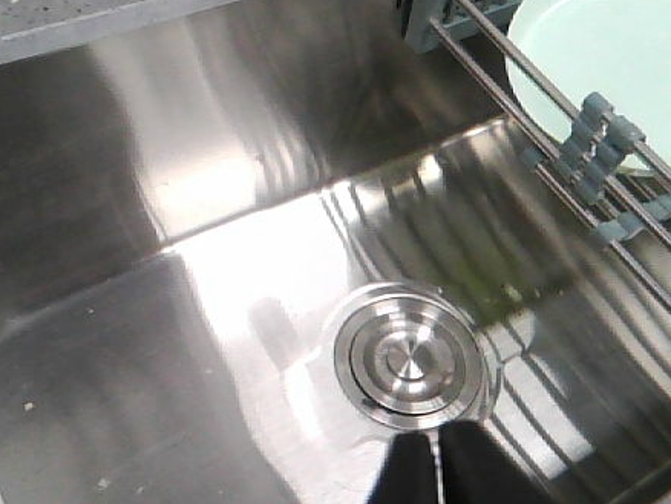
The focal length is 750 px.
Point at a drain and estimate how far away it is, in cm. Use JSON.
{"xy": [408, 356], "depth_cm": 52.8}
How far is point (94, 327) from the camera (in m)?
0.496
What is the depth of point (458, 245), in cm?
57.8
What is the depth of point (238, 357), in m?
0.506
